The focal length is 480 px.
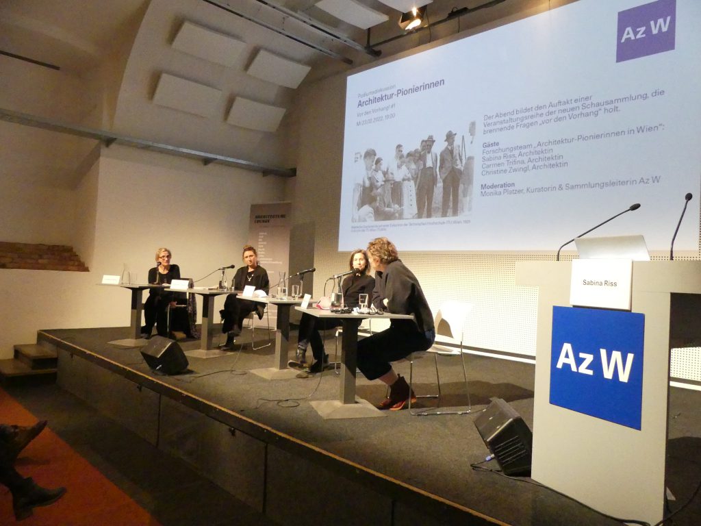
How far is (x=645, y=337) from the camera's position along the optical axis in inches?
61.1

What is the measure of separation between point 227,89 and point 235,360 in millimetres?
4474

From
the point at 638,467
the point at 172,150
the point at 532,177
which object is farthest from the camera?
the point at 172,150

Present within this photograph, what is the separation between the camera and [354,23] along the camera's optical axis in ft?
19.6

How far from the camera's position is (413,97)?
5602 mm

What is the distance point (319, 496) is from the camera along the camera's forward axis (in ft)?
7.13

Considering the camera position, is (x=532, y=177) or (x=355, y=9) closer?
(x=532, y=177)

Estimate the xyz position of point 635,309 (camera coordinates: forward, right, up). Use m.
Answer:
(1.58, 0.94, -0.15)

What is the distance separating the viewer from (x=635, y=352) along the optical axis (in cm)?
157

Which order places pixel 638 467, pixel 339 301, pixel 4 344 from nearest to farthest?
pixel 638 467
pixel 339 301
pixel 4 344

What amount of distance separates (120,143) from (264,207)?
2.20 m

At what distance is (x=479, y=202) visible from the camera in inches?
196

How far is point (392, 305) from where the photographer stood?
9.56ft

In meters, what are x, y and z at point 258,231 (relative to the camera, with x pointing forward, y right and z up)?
(7.57, -1.46, 0.49)

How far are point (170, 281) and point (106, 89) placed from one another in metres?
3.06

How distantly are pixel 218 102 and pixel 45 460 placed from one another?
218 inches

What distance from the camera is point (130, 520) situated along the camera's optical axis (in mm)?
2283

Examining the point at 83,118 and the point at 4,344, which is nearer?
the point at 4,344

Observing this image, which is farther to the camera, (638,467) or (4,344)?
(4,344)

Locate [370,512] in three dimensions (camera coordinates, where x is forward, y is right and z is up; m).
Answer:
(1.97, 0.08, -1.03)

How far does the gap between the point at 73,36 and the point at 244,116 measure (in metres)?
2.41

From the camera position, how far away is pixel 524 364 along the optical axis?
489 cm

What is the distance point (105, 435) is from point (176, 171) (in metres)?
4.70
